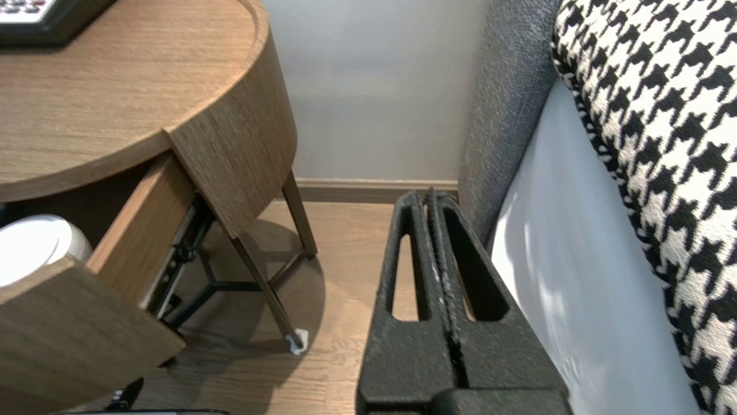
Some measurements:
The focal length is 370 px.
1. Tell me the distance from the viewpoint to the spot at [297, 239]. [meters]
0.986 m.
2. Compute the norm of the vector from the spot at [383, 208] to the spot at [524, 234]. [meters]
0.682 m.
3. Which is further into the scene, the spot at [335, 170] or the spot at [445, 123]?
The spot at [335, 170].
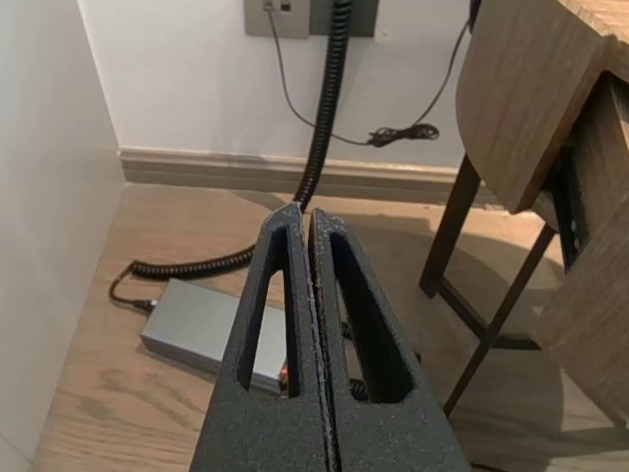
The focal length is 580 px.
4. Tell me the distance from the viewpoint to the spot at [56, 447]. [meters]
0.703 m.
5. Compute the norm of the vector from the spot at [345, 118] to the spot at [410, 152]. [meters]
0.128 m.
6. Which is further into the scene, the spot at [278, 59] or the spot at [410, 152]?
The spot at [410, 152].
